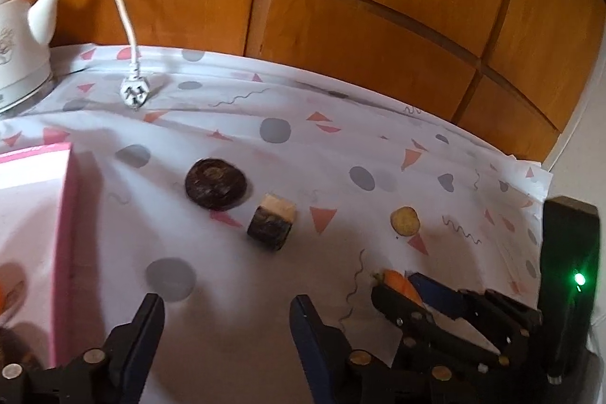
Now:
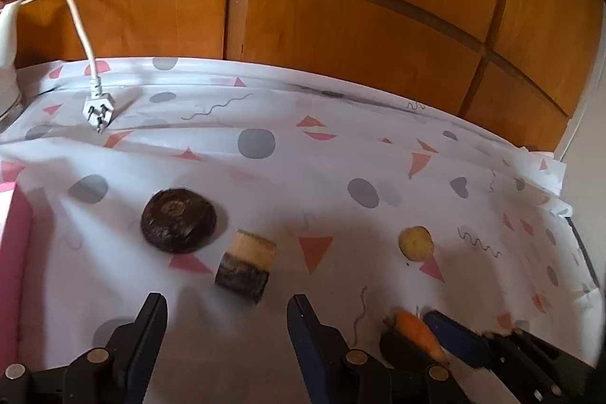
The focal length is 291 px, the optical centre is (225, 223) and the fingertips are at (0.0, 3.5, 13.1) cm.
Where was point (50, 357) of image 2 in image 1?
[106, 290]
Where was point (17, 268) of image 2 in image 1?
[71, 217]
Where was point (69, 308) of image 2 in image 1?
[120, 250]
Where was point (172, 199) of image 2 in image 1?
[211, 166]
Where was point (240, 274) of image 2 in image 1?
[269, 223]
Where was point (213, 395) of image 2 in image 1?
[240, 328]
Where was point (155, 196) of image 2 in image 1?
[197, 163]
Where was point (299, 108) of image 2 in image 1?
[310, 104]
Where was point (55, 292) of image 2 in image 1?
[106, 237]
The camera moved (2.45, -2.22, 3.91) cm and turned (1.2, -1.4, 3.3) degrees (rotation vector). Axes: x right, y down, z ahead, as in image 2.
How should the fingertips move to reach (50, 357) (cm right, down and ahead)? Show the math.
Same point in image 1: (106, 290)
Lens distortion: too large to triangulate
Estimated depth ≈ 11.7 cm
Right of the camera ≈ -8.9 cm
Down from the camera ≈ 6.9 cm
Offset = (right, down, depth) - fingertips = (-8.9, 6.9, 11.7) - (0.0, 3.5, 13.1) = (-8.9, 3.4, -1.4) cm
Would the fingertips close on that exact spot? no
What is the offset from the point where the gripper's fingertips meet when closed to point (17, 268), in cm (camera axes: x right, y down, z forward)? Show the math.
Same point in image 1: (71, 217)
Lens distortion: too large to triangulate
Estimated depth ≈ 13.7 cm
Right of the camera ≈ -12.2 cm
Down from the camera ≈ 2.7 cm
Offset = (right, down, depth) - fingertips = (-12.2, 2.7, 13.7) - (0.0, 3.5, 13.1) = (-12.2, -0.8, 0.6) cm
Would the fingertips close on that exact spot? no
